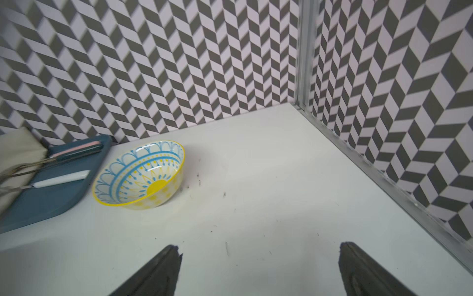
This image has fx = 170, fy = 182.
Q1. What forward distance along the approach axis separates the fingertips from the dark-blue tray @ 51,199 (cm)? Spell it out.
A1. fifteen centimetres

Q2. How far do the fingertips need to slide left or right to match up with the dark-blue tray @ 51,199 (cm)? Spell it out.
A2. left thirty-three centimetres

Q3. how much to nudge the hand left or right for the patterned bowl @ 140,174
[cm] Spell it out.
A3. left eighteen centimetres

